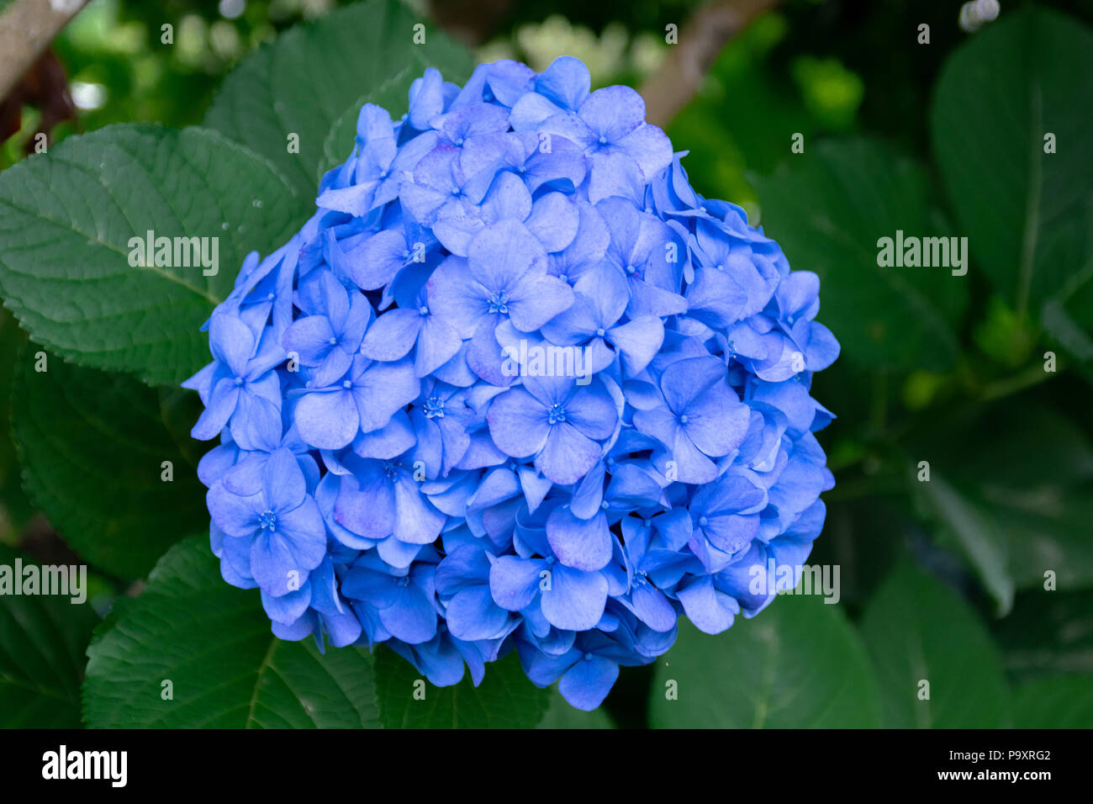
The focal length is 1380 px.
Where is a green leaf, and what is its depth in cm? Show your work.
Location: (217, 661)
Edges: (97, 637), (374, 691)
Size in the image = sqrt((374 - 97)^2 + (691 - 637)^2) = 282 px
Actual size ≈ 8.0 cm
Depth = focal length * actual size / size in the image = 1380 * 8.0 / 282 = 39.1 cm
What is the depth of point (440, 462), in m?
0.33
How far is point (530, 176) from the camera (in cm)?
34.2
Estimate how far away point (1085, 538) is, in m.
0.58
